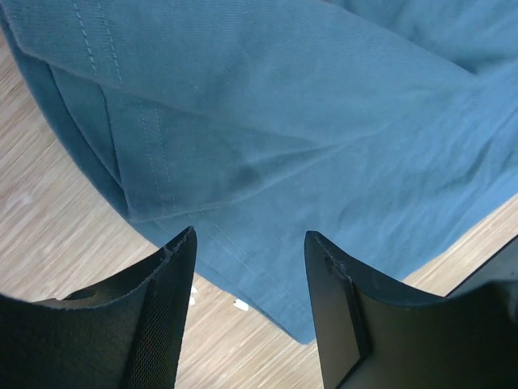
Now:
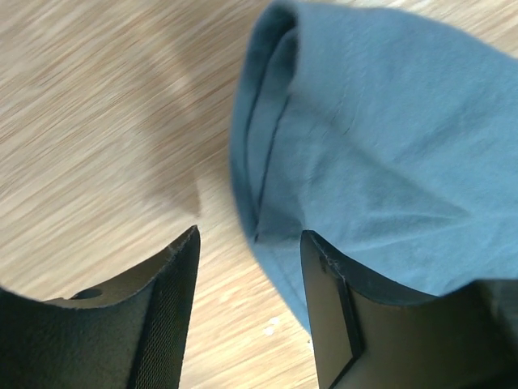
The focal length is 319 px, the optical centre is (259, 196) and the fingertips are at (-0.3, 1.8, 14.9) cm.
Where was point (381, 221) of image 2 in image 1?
[251, 167]
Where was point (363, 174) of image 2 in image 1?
[210, 127]
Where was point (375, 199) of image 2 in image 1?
[233, 148]
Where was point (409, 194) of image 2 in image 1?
[259, 136]
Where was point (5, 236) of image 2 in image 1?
out of view
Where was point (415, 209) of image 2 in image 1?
[272, 149]
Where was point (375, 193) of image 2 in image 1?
[231, 141]
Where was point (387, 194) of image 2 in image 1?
[240, 140]
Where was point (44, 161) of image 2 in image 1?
out of view
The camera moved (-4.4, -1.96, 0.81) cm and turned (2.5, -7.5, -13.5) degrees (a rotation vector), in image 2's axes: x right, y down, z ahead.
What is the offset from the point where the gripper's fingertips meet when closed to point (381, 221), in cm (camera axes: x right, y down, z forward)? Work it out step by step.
Match in image 1: (251, 167)
Lens distortion: small
Corrected for the turn = (251, 167) rotated by (-2.5, 7.5, 13.5) degrees = (298, 185)
Shift in x = 298 − 381 = -83 px
Pixels from centre = 298 − 259 = 39 px
Depth = (focal length × move right − pixels from centre × move ahead) ÷ shift = (319 × (-4.4) − 39 × 0.81) ÷ (-83) = (-1403.6 − 31.59) ÷ (-83) = -1435.19 ÷ (-83) = 17.3 cm
Right of the camera = (x − centre x) × depth ÷ focal length = (381 − 259) × 17.3 ÷ 319 = 6.6 cm
Down from the camera = (y − centre y) × depth ÷ focal length = (221 − 196) × 17.3 ÷ 319 = 1.4 cm
Offset = (right, down, depth) − fingertips = (6.6, 1.4, 17.3) − (-0.3, 1.8, 14.9) = (6.9, -0.4, 2.4) cm
Between the fingers? no
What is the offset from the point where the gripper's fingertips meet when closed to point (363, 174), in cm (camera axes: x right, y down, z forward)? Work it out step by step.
Match in image 1: (210, 127)
Lens distortion: small
Corrected for the turn = (210, 127) rotated by (-2.5, 7.5, 13.5) degrees = (267, 137)
Shift in x = 267 − 363 = -96 px
Pixels from centre = 267 − 259 = 8 px
Depth = (focal length × move right − pixels from centre × move ahead) ÷ shift = (319 × (-4.4) − 8 × 0.81) ÷ (-96) = (-1403.6 − 6.48) ÷ (-96) = -1410.08 ÷ (-96) = 14.7 cm
Right of the camera = (x − centre x) × depth ÷ focal length = (363 − 259) × 14.7 ÷ 319 = 4.8 cm
Down from the camera = (y − centre y) × depth ÷ focal length = (174 − 196) × 14.7 ÷ 319 = -1.0 cm
Offset = (right, down, depth) − fingertips = (4.8, -1.0, 14.7) − (-0.3, 1.8, 14.9) = (5.1, -2.8, -0.2) cm
Between the fingers? no
